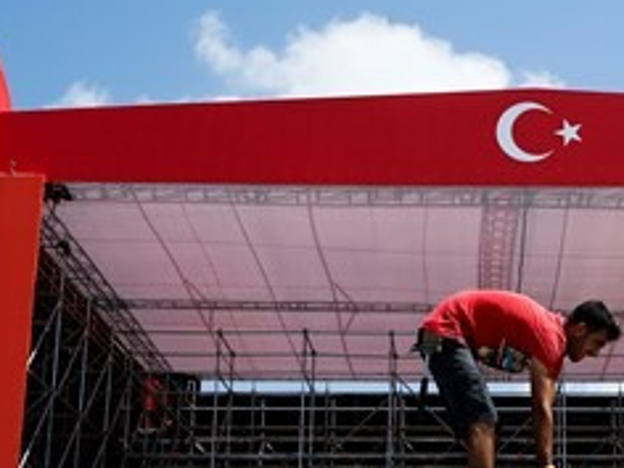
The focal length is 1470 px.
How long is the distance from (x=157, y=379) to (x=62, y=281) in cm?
592

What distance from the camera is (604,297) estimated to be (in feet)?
65.9

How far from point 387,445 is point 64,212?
6425 mm

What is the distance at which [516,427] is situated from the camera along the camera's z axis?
23322 millimetres

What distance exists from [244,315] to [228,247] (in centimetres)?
313

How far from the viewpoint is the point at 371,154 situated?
54.3 ft

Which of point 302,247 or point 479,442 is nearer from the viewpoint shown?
point 479,442

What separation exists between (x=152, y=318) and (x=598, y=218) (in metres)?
7.40

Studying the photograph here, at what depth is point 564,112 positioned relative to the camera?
1656cm

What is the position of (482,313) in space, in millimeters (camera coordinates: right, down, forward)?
(722, 336, 6227)

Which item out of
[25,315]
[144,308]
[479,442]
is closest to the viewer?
[479,442]

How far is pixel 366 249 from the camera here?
1854 centimetres

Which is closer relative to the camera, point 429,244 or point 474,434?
point 474,434

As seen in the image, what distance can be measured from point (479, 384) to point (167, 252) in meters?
13.1

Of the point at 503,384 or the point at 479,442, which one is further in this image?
the point at 503,384

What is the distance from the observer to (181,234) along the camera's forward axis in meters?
18.2

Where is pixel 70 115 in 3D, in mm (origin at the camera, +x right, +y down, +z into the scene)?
(-2678, -1318, 17042)

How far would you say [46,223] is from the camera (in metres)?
17.6

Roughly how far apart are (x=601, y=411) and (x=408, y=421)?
128 inches

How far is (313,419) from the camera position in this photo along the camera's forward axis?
23195 mm

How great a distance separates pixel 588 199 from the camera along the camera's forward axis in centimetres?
1642

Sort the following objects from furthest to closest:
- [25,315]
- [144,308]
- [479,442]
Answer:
1. [144,308]
2. [25,315]
3. [479,442]

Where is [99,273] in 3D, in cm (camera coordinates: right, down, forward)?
(-275, 53, 1967)
